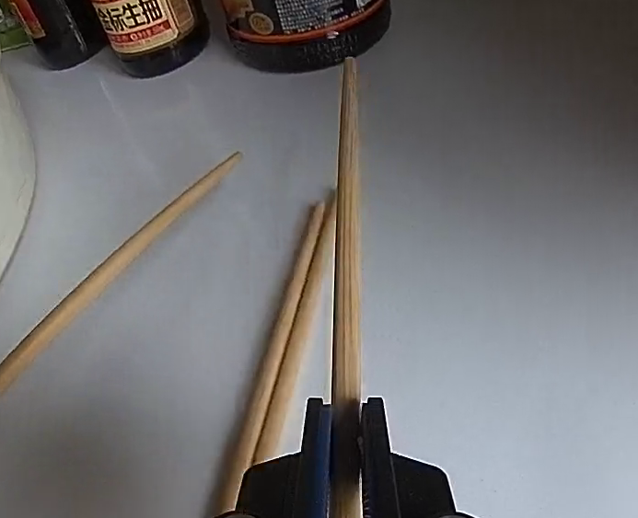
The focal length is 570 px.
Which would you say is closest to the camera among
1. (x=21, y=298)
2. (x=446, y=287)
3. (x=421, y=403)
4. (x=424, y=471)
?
(x=424, y=471)

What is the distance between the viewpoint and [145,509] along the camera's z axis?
0.186 m

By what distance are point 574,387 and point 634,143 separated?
0.447 ft

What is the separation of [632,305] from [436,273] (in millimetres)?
81

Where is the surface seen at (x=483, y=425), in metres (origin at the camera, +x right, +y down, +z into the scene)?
(0.056, 0.057, 0.182)

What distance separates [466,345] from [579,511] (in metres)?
0.073

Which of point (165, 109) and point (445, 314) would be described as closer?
point (445, 314)

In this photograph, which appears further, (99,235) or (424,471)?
(99,235)

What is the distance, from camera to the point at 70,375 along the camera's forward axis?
226 millimetres

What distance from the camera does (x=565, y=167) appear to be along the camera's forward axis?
0.793 ft

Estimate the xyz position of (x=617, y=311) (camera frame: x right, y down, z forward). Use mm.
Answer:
(115, 19, 196)

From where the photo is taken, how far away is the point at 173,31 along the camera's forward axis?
32.7cm

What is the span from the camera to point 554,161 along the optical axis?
245mm

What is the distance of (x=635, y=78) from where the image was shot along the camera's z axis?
0.271 meters

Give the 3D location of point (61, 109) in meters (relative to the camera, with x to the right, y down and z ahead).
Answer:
(-0.180, -0.106, 0.357)

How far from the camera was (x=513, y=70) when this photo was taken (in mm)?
289

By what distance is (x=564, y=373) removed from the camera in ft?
0.614

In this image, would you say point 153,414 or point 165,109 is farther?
point 165,109

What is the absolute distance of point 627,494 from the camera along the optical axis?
6.16 inches

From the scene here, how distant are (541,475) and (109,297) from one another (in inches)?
7.69

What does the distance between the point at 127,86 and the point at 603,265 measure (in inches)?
12.03

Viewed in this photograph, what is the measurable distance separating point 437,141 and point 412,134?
0.51 inches

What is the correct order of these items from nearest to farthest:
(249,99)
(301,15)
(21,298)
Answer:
(21,298) → (301,15) → (249,99)
